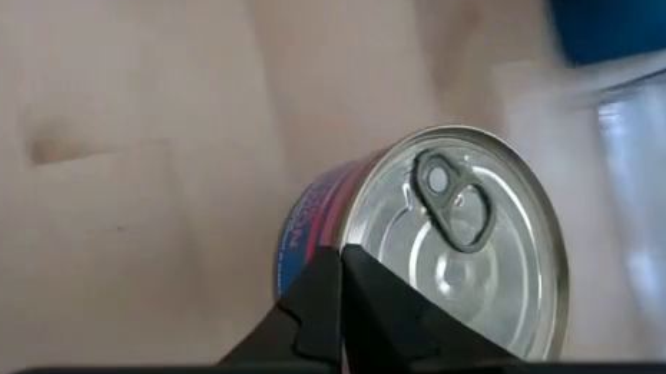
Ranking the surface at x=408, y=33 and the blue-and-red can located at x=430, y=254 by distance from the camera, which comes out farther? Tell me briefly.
The surface at x=408, y=33, by depth.
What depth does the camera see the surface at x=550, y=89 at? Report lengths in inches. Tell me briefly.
11.7 in or so.
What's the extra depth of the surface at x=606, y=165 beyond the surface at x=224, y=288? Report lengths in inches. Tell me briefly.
The surface at x=606, y=165 sits 5.4 in further back.
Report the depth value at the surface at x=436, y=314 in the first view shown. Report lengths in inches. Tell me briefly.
Roughly 2.9 in from the viewpoint.
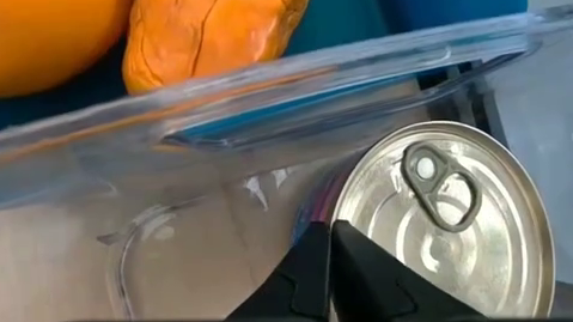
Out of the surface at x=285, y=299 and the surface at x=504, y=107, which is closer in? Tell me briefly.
The surface at x=285, y=299 is closer to the camera.
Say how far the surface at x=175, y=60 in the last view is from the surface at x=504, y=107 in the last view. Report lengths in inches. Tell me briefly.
~6.1 in
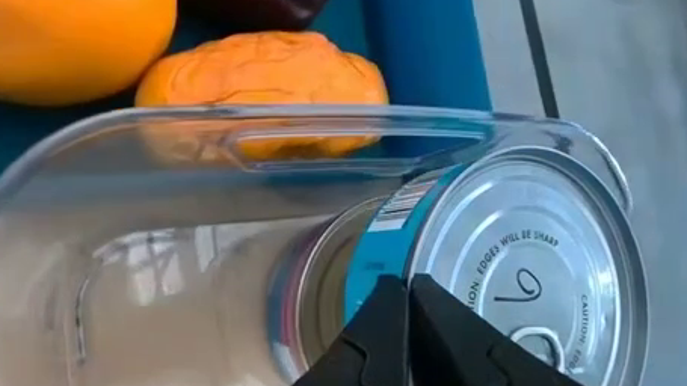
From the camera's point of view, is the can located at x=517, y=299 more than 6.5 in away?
No
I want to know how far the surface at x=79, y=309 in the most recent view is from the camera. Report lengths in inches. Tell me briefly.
Estimated at 6.7 in.
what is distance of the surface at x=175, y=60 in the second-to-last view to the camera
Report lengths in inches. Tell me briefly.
The depth is 4.4 in.
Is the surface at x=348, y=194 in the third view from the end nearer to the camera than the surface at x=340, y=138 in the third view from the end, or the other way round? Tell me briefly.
The surface at x=348, y=194 in the third view from the end sits closer.
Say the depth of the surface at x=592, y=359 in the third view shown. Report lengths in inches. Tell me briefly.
Somewhere near 5.6 in.
